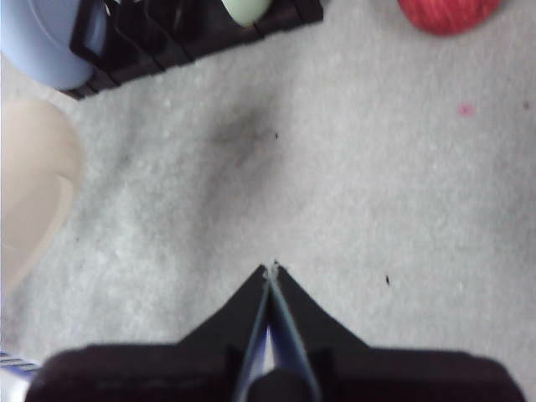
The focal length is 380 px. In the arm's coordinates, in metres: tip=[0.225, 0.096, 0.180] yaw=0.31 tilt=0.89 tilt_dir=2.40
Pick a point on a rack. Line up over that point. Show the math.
Rack: pixel (168, 38)
Where the gripper would land: (405, 322)
Gap right in the image: about -0.212 m
Gap up in the image: about 0.306 m
Image right, in the arm's axes = (cos(yaw), sin(yaw)) = (cos(0.31), sin(0.31)) = (0.952, 0.305)
Image up, in the arm's axes = (-sin(yaw), cos(yaw)) = (-0.305, 0.952)
Move = gap right * image right + gap up * image up = -0.212 * (0.952, 0.305) + 0.306 * (-0.305, 0.952) = (-0.295, 0.227) m
Target = tip + move = (0.225, 0.096) + (-0.295, 0.227) = (-0.070, 0.323) m
Distance to move = sqrt((-0.295)^2 + 0.227^2) = 0.372 m
Lined up already (within 0.02 m)? 0.372 >= 0.02, so no
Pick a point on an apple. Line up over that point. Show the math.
Apple: pixel (448, 12)
Where the gripper would land: (405, 322)
Gap right in the image: about 0.063 m
Gap up in the image: about 0.195 m
Image right, in the arm's axes = (cos(yaw), sin(yaw)) = (cos(0.31), sin(0.31)) = (0.952, 0.305)
Image up, in the arm's axes = (-sin(yaw), cos(yaw)) = (-0.305, 0.952)
Move = gap right * image right + gap up * image up = 0.063 * (0.952, 0.305) + 0.195 * (-0.305, 0.952) = (0.001, 0.205) m
Target = tip + move = (0.225, 0.096) + (0.001, 0.205) = (0.226, 0.301) m
Distance to move = sqrt(0.001^2 + 0.205^2) = 0.205 m
Lined up already (within 0.02 m)? 0.205 >= 0.02, so no
